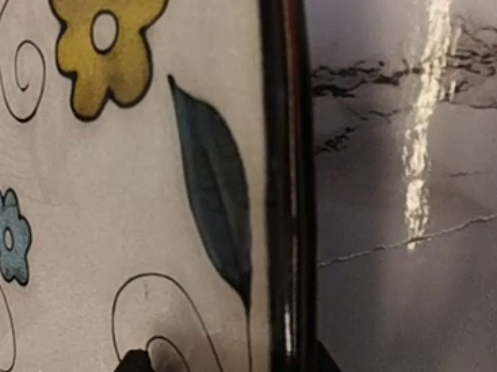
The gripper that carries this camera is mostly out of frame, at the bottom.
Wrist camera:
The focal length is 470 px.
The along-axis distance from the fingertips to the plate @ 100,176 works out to 3.2cm.
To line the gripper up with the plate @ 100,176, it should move 2.7cm to the left and 3.1cm up.
